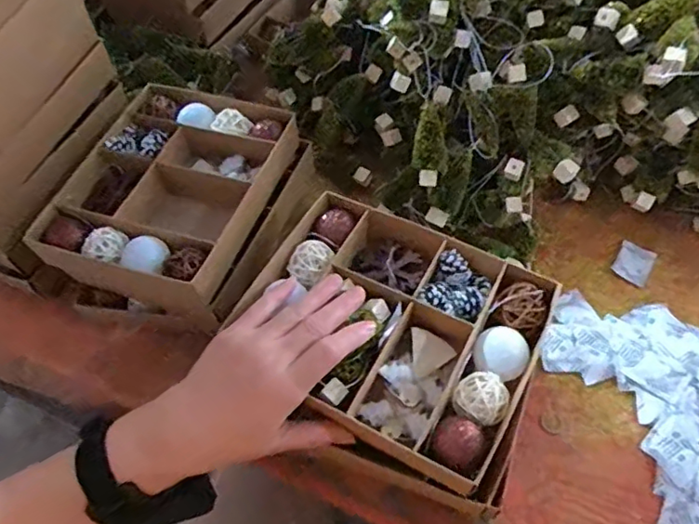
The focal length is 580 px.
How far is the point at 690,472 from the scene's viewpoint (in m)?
0.456

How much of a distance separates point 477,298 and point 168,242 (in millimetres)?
258

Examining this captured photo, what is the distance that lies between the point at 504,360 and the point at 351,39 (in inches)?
14.55

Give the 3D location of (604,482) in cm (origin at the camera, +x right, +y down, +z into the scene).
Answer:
(20.6, 17.9, 46.6)

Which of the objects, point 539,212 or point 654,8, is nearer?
point 654,8

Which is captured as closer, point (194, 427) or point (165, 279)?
point (194, 427)

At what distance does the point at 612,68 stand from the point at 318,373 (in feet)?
1.214

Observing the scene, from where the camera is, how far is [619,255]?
579 mm

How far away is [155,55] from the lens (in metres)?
0.694

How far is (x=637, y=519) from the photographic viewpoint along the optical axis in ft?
1.472

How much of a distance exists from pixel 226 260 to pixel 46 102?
0.699 ft

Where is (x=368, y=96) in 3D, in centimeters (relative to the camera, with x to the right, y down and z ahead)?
(2.1, -18.0, 62.6)

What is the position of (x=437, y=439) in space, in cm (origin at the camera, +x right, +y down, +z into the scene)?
(5.8, 11.8, 38.3)

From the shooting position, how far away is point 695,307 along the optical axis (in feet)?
1.828

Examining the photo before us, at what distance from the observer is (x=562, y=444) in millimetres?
484

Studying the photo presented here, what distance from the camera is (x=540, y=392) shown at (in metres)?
0.508

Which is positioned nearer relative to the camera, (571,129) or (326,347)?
(326,347)

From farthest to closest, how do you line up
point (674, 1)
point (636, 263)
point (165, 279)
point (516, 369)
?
point (636, 263)
point (674, 1)
point (165, 279)
point (516, 369)

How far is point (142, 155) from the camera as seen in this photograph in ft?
1.747

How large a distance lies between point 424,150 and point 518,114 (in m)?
0.095

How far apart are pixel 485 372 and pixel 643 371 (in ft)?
0.632

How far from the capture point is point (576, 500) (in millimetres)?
460

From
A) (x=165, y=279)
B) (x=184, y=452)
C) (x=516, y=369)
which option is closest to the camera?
(x=184, y=452)
